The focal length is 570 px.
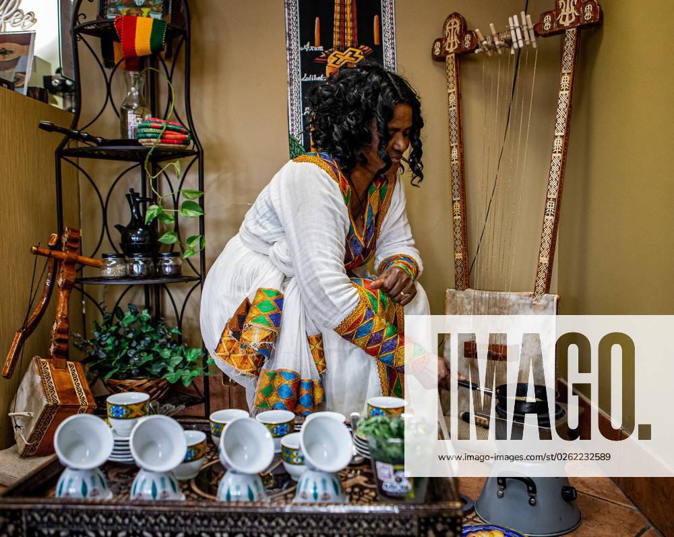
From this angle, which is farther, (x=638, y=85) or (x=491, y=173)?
(x=491, y=173)

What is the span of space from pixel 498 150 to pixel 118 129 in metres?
1.75

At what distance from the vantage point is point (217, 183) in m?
2.63

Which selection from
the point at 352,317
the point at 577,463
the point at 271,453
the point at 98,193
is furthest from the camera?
the point at 98,193

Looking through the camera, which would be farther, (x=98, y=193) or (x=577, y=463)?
(x=98, y=193)

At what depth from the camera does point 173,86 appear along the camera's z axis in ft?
8.51

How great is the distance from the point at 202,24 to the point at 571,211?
6.01 ft

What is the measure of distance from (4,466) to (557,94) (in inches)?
100

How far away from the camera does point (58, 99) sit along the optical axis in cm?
265

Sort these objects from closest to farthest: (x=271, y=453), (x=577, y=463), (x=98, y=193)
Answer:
(x=271, y=453), (x=577, y=463), (x=98, y=193)

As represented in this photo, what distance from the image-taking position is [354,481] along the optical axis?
1.08 metres

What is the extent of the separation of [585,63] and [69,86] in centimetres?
224

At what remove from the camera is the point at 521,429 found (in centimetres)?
165

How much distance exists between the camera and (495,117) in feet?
8.47

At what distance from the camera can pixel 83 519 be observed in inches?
36.4

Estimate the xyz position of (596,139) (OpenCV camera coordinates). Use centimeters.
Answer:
(97, -48, 212)

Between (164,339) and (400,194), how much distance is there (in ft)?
3.65

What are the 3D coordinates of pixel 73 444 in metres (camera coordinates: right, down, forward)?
(-0.50, 0.33, 1.07)

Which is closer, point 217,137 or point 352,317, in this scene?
point 352,317

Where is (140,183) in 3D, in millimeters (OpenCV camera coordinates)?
(-915, -394, 2635)

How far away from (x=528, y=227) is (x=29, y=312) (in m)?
2.17

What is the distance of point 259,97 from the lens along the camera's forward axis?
2.61 meters

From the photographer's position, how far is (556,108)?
95.6 inches
